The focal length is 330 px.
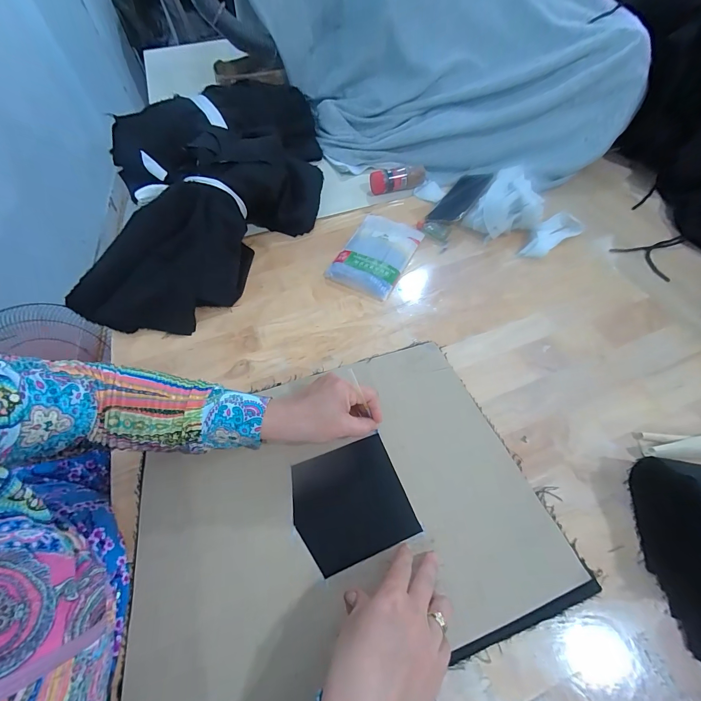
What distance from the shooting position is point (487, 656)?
30.0cm

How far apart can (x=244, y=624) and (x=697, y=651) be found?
412 millimetres

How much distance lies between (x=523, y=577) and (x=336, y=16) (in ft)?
3.524

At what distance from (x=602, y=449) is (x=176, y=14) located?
9.309 ft

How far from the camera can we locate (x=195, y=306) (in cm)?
52.0

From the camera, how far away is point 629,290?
0.530 m

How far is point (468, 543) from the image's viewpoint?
13.60 inches

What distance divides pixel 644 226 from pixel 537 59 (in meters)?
0.374

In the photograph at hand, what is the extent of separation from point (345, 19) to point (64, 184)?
1688 millimetres

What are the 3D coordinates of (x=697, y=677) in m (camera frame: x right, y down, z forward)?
(0.304, 0.286, 0.290)

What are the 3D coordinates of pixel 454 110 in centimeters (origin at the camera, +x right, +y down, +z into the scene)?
(21.0, -48.3, 66.8)

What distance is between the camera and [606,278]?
54.4 cm

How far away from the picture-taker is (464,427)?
411 mm

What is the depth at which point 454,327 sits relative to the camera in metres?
0.496

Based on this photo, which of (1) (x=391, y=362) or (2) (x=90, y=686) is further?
(1) (x=391, y=362)

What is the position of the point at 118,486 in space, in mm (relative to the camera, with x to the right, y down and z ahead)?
(-268, 157, 383)

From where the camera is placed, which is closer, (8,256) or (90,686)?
(90,686)

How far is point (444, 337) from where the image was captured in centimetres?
48.5

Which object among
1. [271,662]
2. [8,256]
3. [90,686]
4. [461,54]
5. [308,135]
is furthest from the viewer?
[8,256]

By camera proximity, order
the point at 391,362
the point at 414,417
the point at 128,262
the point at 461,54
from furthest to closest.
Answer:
the point at 461,54, the point at 128,262, the point at 391,362, the point at 414,417

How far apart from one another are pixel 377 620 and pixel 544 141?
33.31 inches

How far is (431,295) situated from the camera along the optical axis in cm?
53.0

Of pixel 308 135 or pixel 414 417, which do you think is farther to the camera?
pixel 308 135
